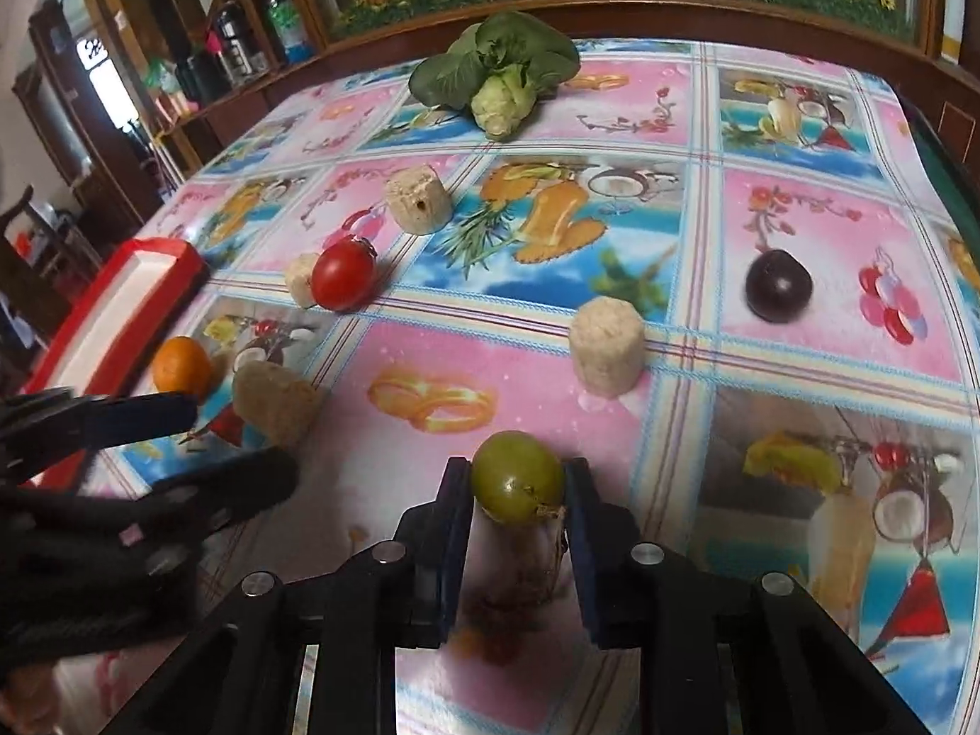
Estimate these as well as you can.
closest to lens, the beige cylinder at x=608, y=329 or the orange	the beige cylinder
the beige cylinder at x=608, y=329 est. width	1 in
